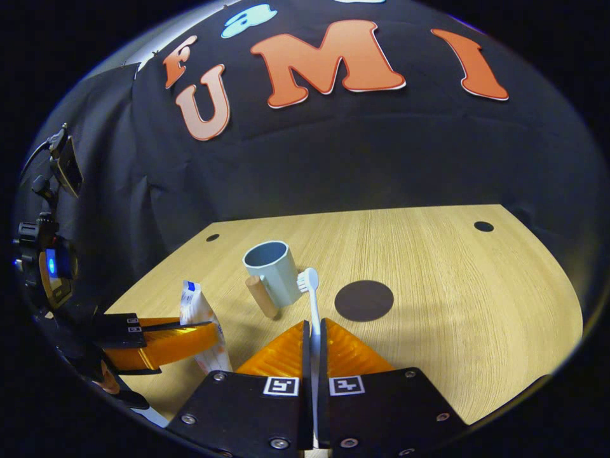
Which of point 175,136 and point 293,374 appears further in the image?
point 175,136

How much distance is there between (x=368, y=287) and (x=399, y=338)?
0.353ft

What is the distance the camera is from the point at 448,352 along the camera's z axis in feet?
0.47

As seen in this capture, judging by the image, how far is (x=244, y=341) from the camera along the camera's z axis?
0.786 feet

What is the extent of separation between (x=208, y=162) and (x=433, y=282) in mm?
744

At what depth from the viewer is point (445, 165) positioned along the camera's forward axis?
1.255ft

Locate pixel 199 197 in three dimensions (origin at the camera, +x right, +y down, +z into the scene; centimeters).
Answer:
(-42.7, -14.6, 73.2)

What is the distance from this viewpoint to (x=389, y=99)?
33.9cm

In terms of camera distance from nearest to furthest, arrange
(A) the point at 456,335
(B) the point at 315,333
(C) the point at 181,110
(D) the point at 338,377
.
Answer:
1. (D) the point at 338,377
2. (B) the point at 315,333
3. (A) the point at 456,335
4. (C) the point at 181,110

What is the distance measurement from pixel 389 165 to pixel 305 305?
404 mm

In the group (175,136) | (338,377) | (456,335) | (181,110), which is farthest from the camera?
(175,136)

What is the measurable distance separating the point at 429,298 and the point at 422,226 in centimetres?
22.4

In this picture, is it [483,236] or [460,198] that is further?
[460,198]

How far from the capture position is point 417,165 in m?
0.41

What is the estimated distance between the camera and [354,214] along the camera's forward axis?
540mm

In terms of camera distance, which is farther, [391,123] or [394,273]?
[391,123]

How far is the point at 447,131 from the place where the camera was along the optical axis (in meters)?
0.33

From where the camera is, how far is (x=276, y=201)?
24.96 inches

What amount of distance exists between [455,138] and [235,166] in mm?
636

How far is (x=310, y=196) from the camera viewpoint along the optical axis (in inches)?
22.89

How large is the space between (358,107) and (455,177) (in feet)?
1.00

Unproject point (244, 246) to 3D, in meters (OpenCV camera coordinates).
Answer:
(-0.160, 0.051, 0.516)

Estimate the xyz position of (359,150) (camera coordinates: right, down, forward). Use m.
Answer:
(0.132, -0.219, 0.449)
